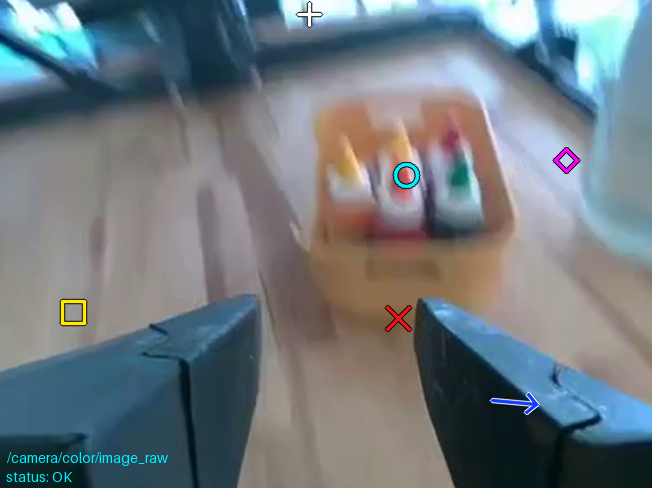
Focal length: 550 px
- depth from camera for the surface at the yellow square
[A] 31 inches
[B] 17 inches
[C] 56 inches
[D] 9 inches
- B
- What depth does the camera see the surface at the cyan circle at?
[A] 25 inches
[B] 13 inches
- B
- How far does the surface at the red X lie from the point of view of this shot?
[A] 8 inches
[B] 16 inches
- B
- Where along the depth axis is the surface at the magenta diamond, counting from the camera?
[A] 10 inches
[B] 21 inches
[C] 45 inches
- B
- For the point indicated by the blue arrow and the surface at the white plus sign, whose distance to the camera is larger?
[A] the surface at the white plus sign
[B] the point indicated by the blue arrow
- A
